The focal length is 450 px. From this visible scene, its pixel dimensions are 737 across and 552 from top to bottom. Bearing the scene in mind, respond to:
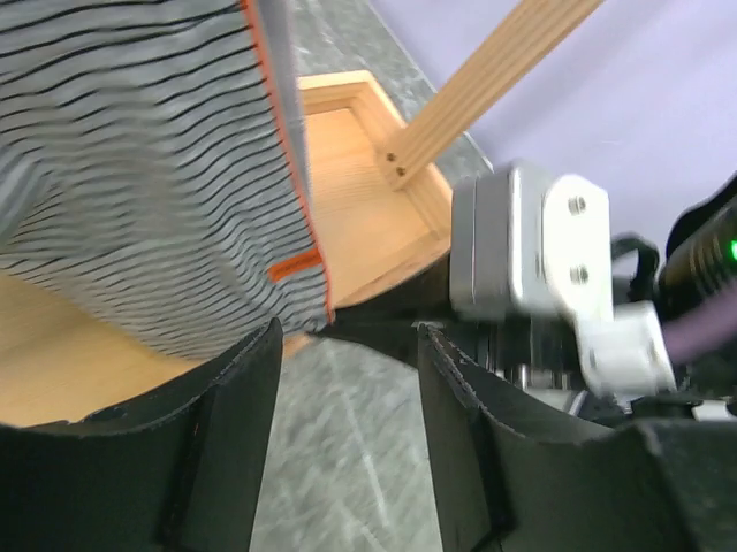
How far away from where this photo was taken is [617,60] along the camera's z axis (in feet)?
1.969

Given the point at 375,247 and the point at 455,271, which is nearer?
the point at 455,271

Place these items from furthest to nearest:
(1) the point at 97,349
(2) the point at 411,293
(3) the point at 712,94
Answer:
(3) the point at 712,94, (1) the point at 97,349, (2) the point at 411,293

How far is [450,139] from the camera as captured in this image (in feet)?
1.554

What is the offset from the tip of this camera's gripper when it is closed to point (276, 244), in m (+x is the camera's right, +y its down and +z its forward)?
(-0.037, -0.034, 0.067)

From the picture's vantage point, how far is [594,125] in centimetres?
65.2

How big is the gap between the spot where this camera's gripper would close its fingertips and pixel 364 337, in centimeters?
8.4

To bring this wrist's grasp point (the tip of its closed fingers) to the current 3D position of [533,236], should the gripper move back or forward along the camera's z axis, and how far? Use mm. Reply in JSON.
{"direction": "back", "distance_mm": 29}

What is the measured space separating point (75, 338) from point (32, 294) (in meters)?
0.040

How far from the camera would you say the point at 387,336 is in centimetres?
22.0

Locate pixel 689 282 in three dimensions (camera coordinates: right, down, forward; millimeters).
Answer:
(114, 1, 158)

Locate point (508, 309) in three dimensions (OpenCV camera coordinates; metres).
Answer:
(0.039, 0.009, 0.125)

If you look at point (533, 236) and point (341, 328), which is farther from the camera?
point (341, 328)

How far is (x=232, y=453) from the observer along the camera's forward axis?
0.318ft

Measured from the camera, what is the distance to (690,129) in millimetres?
587

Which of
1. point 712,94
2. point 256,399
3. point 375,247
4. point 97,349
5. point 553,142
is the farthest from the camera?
point 553,142

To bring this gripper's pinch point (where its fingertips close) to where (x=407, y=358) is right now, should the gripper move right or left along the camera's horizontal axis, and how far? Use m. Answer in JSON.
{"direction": "right", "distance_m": 0.024}

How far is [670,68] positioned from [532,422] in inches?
26.95

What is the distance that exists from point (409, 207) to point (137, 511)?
50.8 centimetres

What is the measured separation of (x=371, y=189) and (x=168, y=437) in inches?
18.81

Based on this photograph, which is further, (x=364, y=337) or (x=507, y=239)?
(x=364, y=337)

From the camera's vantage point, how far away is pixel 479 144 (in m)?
0.769

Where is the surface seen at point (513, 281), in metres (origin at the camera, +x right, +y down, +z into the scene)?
(0.038, 0.001, 0.117)

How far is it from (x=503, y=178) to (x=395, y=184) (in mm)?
426

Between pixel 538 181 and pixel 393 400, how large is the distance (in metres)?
0.340

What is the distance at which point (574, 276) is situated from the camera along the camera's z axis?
0.397 ft

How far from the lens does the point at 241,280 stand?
0.732 feet
